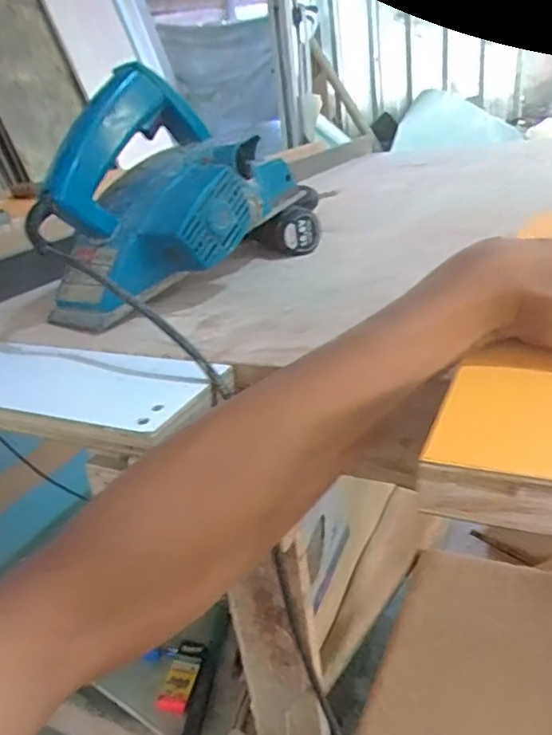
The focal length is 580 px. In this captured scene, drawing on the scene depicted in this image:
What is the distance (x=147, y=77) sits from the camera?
0.464m

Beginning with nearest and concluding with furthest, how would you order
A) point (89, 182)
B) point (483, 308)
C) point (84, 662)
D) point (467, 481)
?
point (467, 481), point (84, 662), point (483, 308), point (89, 182)

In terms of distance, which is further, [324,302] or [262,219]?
[262,219]

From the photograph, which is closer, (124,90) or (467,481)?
(467,481)

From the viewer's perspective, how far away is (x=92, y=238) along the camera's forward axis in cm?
45.6

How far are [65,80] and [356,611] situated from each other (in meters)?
2.205

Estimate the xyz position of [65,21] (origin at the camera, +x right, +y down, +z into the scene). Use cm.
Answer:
(-81.8, -134.9, 225.2)

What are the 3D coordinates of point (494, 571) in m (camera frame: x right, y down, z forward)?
(0.345, 0.324, 0.916)

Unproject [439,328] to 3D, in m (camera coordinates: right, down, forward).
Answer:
(0.075, -0.018, 0.266)

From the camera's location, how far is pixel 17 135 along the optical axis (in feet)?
6.618

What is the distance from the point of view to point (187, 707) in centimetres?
79.2

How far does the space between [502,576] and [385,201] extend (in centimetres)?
60.4

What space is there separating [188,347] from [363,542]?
0.769 metres

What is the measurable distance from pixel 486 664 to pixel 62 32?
98.25 inches

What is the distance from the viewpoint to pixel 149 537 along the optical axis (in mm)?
246

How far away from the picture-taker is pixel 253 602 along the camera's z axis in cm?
57.7

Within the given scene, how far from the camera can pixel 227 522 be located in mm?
253

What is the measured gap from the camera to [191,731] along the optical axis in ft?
2.495

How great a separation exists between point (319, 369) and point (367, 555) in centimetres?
81.1

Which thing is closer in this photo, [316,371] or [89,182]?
[316,371]

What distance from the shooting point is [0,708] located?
0.697 feet

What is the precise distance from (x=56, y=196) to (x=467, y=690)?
2.485 feet

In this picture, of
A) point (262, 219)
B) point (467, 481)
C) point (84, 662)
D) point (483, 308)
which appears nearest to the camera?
point (467, 481)
